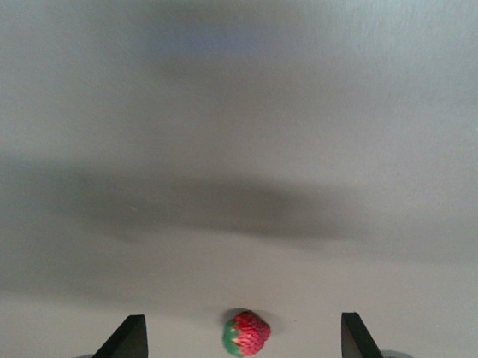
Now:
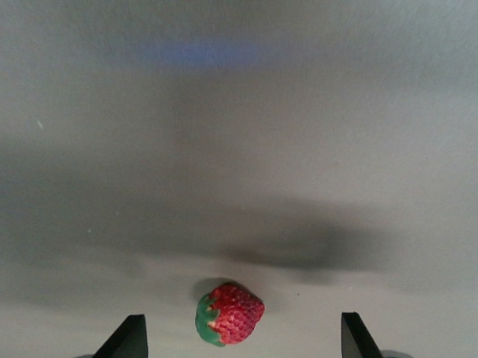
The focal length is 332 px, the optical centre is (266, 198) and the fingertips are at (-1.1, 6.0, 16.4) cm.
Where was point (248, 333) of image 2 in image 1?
[260, 348]
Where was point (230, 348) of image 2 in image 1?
out of view
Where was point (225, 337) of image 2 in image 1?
[244, 349]
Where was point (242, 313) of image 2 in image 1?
[256, 332]
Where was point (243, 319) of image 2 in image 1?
[256, 337]
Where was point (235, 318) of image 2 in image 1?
[251, 336]
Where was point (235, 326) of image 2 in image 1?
[251, 342]
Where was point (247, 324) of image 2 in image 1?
[259, 341]
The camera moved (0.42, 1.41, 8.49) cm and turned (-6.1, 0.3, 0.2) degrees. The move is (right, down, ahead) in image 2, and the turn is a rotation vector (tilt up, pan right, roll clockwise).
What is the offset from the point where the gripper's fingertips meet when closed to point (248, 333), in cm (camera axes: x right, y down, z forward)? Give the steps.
Match in image 1: (260, 348)
Lens distortion: small
With the camera's turn undone = (260, 348) rotated by (6.1, -0.3, -0.2) degrees = (259, 307)
Parallax in y = 307 - 333 = -26 px
Pixels from centre = 307 - 198 = 109 px
Depth = (focal length × move down - pixels from centre × move ahead) / parallax = (332 × 1.41 - 109 × 8.49) / (-26) = (468.12 - 925.41) / (-26) = -457.29 / (-26) = 17.6 cm
Right of the camera = (x - centre x) × depth / focal length = (248 - 266) × 17.6 / 332 = -1.0 cm
Down from the camera = (y - centre y) × depth / focal length = (333 - 198) × 17.6 / 332 = 7.2 cm
From the fingertips = (right, down, depth) - fingertips = (-1.0, 7.2, 17.6) - (-1.1, 6.0, 16.4) = (0.1, 1.2, 1.2) cm
Between the fingers? maybe
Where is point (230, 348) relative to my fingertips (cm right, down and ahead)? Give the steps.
Match in image 1: out of view, so can't triangulate
Estimated depth ≈ 23.1 cm
Right of the camera = (x - centre x) × depth / focal length = (230 - 266) × 23.1 / 332 = -2.5 cm
Down from the camera = (y - centre y) × depth / focal length = (348 - 198) × 23.1 / 332 = 10.4 cm
From the fingertips = (right, down, depth) - fingertips = (-2.5, 10.4, 23.1) - (-1.1, 6.0, 16.4) = (-1.4, 4.4, 6.7) cm
Between the fingers? no
